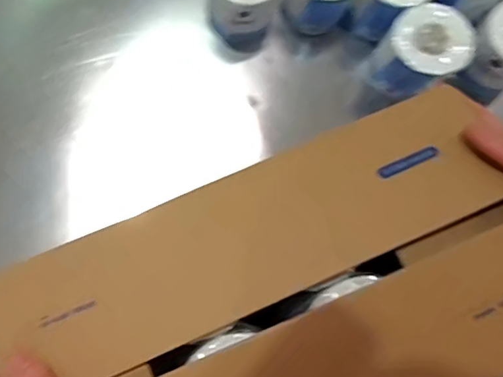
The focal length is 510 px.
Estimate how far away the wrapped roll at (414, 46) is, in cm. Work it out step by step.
Endpoints: (366, 83), (474, 30)
True span: about 16.5 cm
Apparent span = sqrt((474 - 366)^2 + (83 - 30)^2) = 120 px
Distance from the camera = focal length * true span / apparent span = 510 * 16.5 / 120 = 70.1 cm
